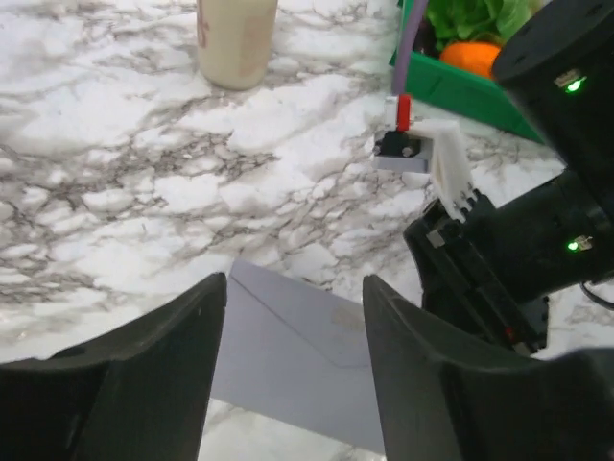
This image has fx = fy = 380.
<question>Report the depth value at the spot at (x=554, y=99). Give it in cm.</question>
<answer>Approximately 14.4 centimetres.</answer>
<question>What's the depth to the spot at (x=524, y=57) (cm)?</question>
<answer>Roughly 15.2 centimetres from the viewpoint.</answer>
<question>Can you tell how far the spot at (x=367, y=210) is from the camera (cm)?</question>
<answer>38.8 centimetres or so.</answer>
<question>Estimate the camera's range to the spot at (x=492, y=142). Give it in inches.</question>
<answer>That's 19.3 inches.</answer>
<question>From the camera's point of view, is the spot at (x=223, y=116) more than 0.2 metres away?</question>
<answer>Yes</answer>
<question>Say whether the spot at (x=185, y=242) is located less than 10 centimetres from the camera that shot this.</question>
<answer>No</answer>
